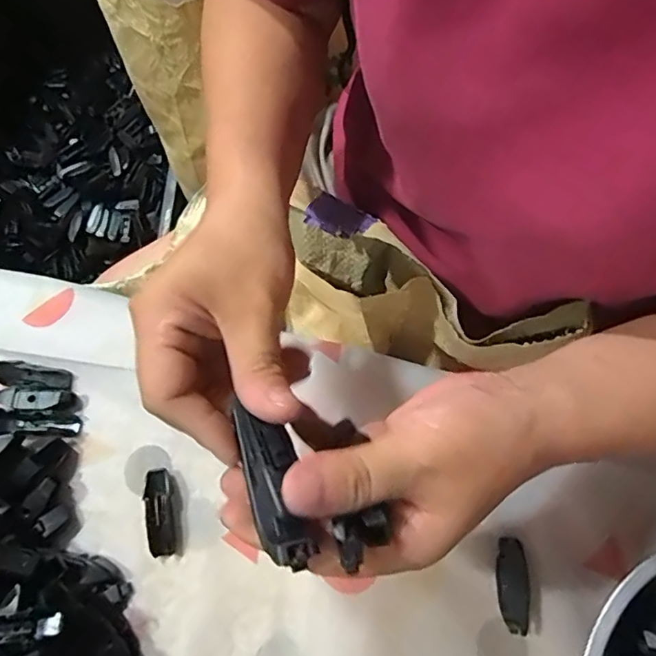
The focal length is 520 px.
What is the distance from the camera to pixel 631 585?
0.924 feet

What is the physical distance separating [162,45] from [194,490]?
0.34m

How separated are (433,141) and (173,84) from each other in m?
0.32

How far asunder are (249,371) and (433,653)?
0.756ft

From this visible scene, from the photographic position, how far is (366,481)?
18.1 cm

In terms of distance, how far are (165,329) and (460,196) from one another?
0.545ft

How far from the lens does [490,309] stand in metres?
0.34

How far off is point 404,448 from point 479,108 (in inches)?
5.75

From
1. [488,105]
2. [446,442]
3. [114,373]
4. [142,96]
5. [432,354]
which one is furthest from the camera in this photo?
[142,96]

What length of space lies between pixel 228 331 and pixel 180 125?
0.40 meters

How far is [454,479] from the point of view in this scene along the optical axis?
0.628 feet

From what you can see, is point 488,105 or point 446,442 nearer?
point 446,442

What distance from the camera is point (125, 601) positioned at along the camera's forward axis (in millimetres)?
338

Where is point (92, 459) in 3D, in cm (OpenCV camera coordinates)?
(-16.1, 9.0, 36.2)

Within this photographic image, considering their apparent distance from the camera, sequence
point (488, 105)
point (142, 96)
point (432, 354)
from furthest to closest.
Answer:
1. point (142, 96)
2. point (432, 354)
3. point (488, 105)

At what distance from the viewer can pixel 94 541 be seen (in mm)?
350

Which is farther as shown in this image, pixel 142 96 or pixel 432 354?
pixel 142 96

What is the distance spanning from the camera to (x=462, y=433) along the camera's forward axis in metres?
0.19

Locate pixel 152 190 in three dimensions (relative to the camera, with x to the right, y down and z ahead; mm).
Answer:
(-277, -218, 816)

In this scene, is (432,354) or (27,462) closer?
(27,462)

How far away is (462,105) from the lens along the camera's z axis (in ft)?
0.74

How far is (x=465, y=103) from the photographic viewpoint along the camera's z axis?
224 millimetres

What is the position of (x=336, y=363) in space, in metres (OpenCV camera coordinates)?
(0.006, 0.025, 0.372)
